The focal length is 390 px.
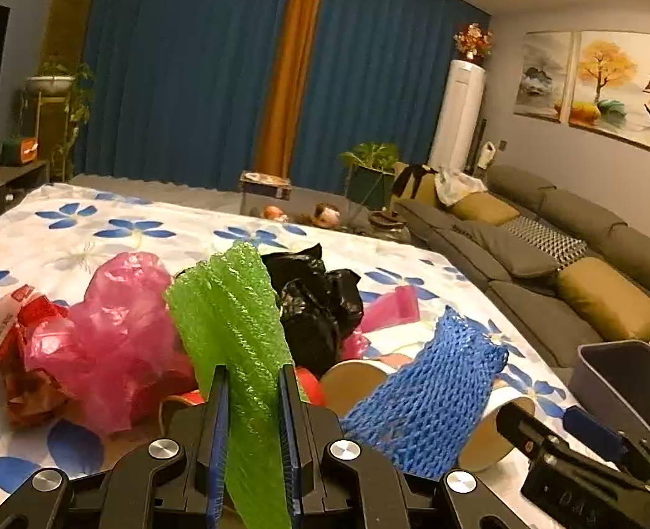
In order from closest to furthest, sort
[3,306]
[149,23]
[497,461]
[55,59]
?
[3,306], [497,461], [55,59], [149,23]

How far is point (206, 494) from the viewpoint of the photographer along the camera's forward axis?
0.06 m

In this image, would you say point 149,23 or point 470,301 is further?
point 149,23

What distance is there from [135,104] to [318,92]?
158.5 cm

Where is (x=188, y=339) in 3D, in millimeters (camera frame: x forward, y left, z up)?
(119, 45, -25)

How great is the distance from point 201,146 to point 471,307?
2993 mm

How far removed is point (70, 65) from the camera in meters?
1.71

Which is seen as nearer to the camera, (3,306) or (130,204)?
(3,306)

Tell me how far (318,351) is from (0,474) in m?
0.22

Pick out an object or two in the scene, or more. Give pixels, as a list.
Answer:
- green foam net [233, 337]

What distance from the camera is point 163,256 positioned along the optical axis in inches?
16.98

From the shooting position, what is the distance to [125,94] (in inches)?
105.97

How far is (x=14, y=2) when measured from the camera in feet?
3.98

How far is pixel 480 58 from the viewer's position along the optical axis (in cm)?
302.4

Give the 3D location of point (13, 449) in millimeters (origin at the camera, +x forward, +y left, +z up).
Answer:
(149, 180, -111)

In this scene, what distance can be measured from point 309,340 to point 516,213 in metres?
2.53

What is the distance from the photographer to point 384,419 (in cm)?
18.2

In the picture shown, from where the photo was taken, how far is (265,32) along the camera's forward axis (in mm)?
2777
